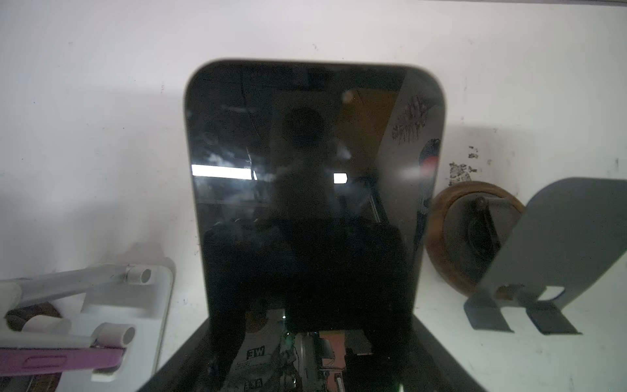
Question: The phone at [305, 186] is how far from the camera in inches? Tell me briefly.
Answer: Roughly 2.6 in from the viewpoint.

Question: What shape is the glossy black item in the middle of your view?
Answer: A rectangle with rounded corners

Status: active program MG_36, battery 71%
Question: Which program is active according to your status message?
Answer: MG_36

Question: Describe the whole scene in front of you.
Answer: I see a white, slightly marked surface with a shiny black, phone-like object in the centre reflecting lights and its surroundings. To the right are a round brown-rimmed item and a grey stand with a cut-out. At the lower left is a pale tray with whitish tube-like items and a pink one.

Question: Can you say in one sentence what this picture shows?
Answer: A glossy black rectangular object that looks like a phone is in front of the camera over a white surface, with a grey stand on the right and a light tray of items on the left.

